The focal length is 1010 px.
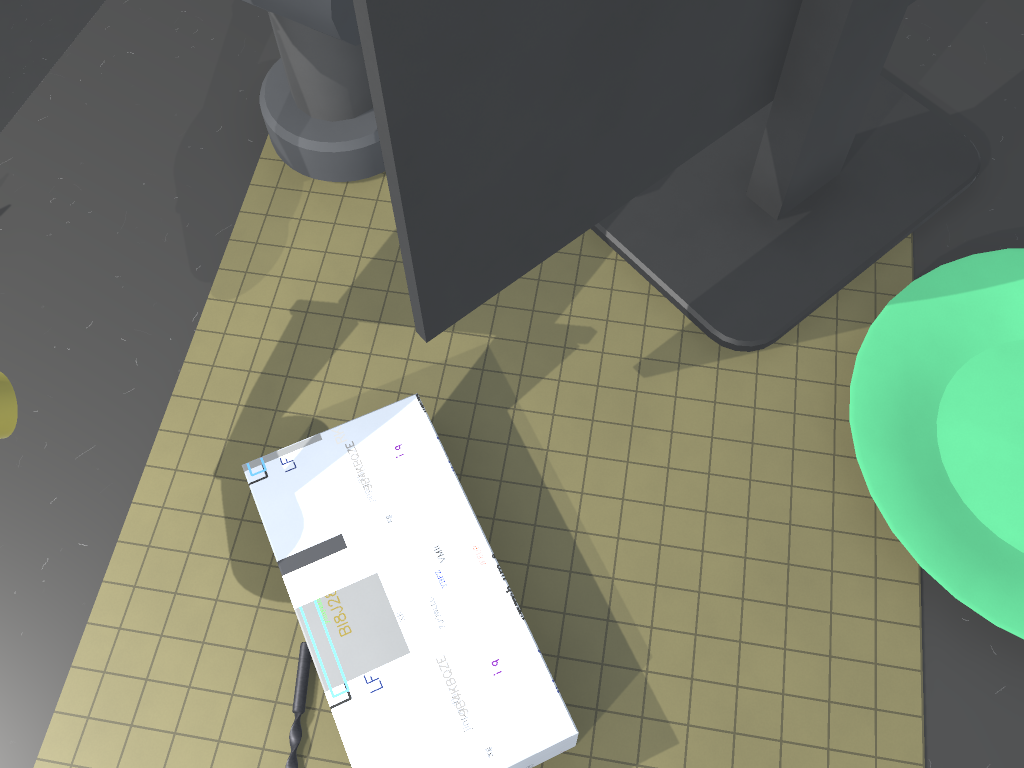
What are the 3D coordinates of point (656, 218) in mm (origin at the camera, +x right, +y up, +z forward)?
(85, 97, 596)

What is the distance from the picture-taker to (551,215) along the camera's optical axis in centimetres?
46.4

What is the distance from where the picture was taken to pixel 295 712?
0.47 meters

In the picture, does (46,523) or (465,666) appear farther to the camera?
(46,523)

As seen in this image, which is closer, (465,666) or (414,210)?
(414,210)

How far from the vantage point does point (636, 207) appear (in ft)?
1.97

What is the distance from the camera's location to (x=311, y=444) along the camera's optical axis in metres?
0.50

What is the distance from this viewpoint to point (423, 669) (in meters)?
0.45

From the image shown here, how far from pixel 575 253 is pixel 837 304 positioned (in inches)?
6.02

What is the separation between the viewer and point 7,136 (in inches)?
25.57

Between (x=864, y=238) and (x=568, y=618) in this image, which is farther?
(x=864, y=238)

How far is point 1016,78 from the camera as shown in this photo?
65.9 cm

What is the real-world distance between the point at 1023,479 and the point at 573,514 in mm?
232

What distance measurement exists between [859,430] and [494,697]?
23.0cm

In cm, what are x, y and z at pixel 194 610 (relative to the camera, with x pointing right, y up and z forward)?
(-15.6, -11.2, 49.8)

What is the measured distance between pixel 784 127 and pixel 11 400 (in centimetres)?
40.2

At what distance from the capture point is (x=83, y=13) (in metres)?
1.72
